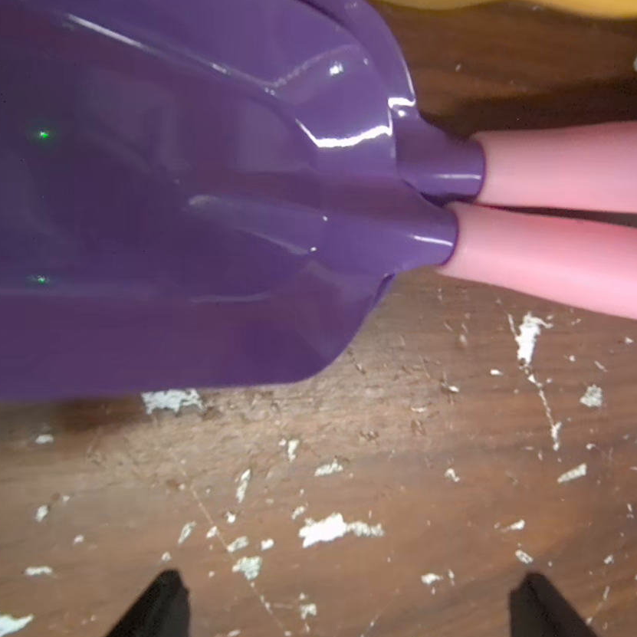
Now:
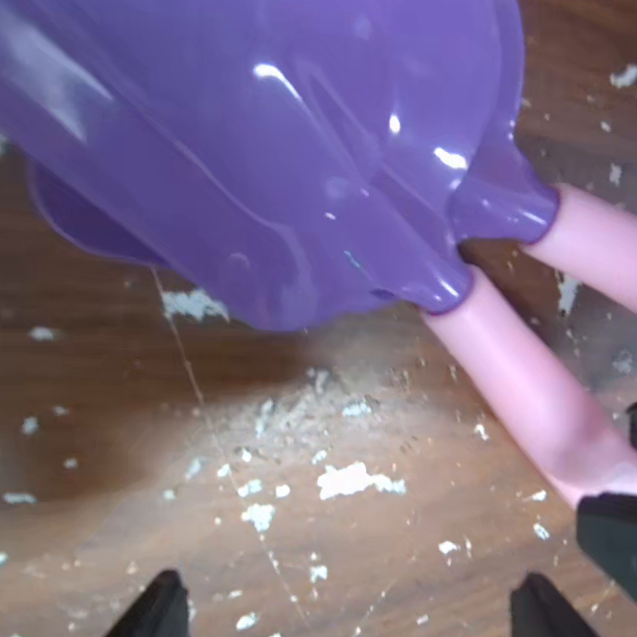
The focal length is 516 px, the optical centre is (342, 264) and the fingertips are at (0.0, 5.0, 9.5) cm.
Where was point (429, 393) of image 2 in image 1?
[396, 448]
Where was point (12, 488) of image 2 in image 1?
[32, 563]
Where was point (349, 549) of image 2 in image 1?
[335, 587]
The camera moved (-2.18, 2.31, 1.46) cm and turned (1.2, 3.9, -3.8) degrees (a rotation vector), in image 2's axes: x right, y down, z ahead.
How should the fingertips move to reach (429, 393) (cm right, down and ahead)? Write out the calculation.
In image 1: (396, 448)
Lens distortion: small
Corrected for the turn = (396, 448) rotated by (-1.2, -3.9, 3.8) degrees = (348, 462)
Parallax in x = 348 - 429 = -81 px
Pixels from centre = 348 - 342 = 6 px
Depth = (focal length * move right - pixels from centre * move ahead) / parallax = (516 * (-2.18) - 6 * 1.46) / (-81) = (-1124.88 - 8.76) / (-81) = -1133.64 / (-81) = 14.0 cm
Right of the camera ~ 2.4 cm
Down from the camera ~ 3.3 cm
From the fingertips = (right, down, depth) - fingertips = (2.4, 3.3, 14.0) - (0.0, 5.0, 9.5) = (2.4, -1.7, 4.5) cm
Is that point where the fingertips would close? no
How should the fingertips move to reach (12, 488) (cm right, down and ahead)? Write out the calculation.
In image 1: (32, 563)
Lens distortion: small, but non-square pixels can throw off triangulation
Depth by eye ~ 10.5 cm
Right of the camera ~ -6.7 cm
Down from the camera ~ 4.3 cm
From the fingertips = (right, down, depth) - fingertips = (-6.7, 4.3, 10.5) - (0.0, 5.0, 9.5) = (-6.7, -0.7, 1.0) cm
Is that point where the fingertips would close? no
